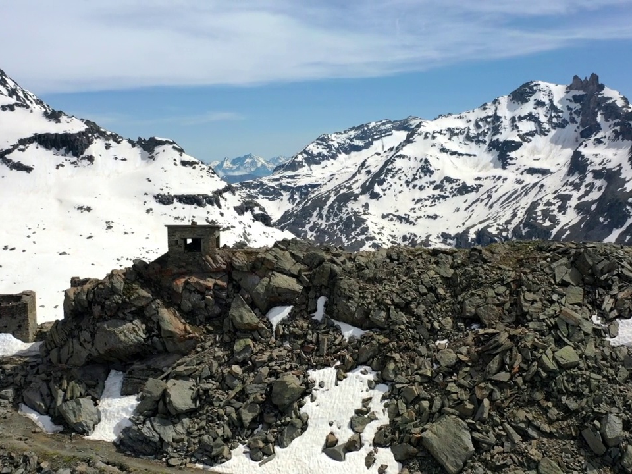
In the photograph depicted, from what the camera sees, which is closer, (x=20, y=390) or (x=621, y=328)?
(x=621, y=328)

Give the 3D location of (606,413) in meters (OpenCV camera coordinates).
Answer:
(17.55, 10.64, 31.69)

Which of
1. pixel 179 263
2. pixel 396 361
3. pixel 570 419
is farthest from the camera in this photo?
pixel 179 263

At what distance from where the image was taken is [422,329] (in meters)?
40.0

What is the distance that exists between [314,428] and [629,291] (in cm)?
2465

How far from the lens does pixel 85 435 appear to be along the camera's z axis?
126ft

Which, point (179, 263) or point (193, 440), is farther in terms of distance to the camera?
point (179, 263)

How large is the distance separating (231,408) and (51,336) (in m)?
18.8

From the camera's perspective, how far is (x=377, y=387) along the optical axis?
123 ft

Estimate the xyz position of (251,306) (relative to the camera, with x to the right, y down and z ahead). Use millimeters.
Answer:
(-5365, 5759, 43788)

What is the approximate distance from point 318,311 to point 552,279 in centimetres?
1847

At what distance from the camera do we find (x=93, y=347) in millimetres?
42788

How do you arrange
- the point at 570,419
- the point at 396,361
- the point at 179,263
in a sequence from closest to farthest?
the point at 570,419 → the point at 396,361 → the point at 179,263

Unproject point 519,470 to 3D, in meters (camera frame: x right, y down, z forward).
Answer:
(11.85, 13.58, 30.57)

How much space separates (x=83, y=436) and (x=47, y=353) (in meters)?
10.1

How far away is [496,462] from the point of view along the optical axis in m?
31.2

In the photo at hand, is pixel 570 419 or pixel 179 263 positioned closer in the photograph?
pixel 570 419

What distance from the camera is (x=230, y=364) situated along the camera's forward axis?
133 feet

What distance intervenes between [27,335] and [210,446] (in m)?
23.3

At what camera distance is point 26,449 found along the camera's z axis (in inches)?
1439

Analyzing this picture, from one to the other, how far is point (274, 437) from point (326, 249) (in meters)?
17.4

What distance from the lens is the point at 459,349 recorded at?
1493 inches

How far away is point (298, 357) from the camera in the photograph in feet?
133
